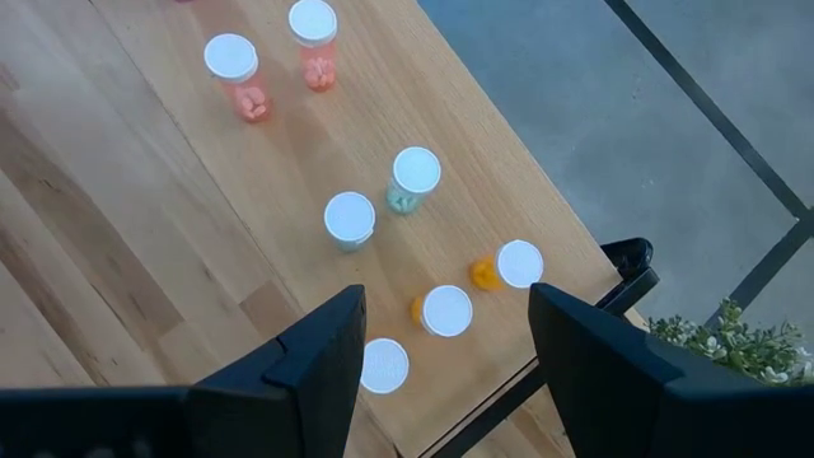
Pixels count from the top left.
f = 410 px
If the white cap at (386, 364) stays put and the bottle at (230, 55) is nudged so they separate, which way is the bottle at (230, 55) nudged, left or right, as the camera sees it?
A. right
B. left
B
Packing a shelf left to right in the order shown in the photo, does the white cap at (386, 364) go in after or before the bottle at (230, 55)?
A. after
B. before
A
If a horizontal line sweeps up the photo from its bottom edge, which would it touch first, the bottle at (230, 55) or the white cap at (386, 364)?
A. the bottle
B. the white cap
B
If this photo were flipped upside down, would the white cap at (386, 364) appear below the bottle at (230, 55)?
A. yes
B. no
B
